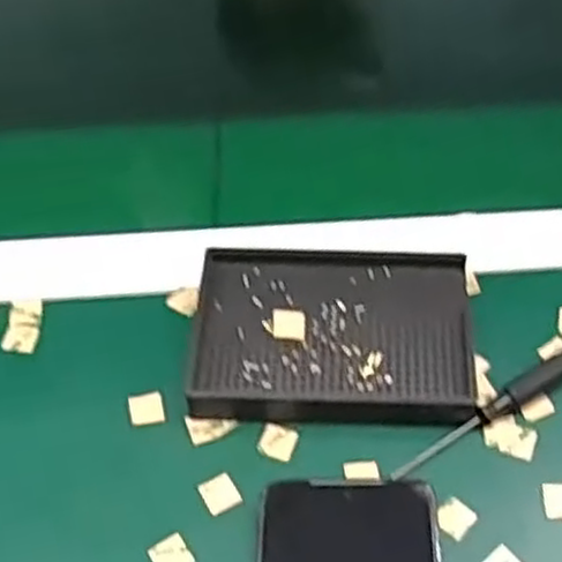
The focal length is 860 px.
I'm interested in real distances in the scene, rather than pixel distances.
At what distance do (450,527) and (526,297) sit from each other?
0.452 feet

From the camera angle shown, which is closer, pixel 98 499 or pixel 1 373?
pixel 98 499

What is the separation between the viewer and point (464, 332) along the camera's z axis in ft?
1.358

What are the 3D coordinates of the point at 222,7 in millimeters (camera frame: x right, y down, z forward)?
(-83, -393, 1273)

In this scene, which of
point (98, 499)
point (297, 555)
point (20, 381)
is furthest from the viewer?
point (20, 381)

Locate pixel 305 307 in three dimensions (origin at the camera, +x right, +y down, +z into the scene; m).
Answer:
(0.013, 0.014, 0.435)

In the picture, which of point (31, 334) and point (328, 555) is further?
point (31, 334)

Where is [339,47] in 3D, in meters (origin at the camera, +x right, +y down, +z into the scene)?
(0.089, -0.345, 1.296)

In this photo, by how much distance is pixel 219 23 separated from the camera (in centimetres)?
128.3

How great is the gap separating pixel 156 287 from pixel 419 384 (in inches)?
6.10

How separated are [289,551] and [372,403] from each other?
82 mm

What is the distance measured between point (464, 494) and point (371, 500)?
47 mm

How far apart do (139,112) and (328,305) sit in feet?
3.072

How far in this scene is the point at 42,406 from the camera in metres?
0.429

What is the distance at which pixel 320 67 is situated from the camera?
131.0 centimetres

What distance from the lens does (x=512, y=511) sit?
37.8cm

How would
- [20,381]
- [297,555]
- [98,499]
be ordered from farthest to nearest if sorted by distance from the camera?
[20,381] > [98,499] > [297,555]

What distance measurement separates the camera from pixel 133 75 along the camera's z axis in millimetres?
1281

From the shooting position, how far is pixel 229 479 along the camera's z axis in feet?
1.296

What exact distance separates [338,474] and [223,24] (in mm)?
1008

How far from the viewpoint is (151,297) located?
464mm

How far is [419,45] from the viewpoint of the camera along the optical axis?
4.147 feet

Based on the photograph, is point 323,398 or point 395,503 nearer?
point 395,503
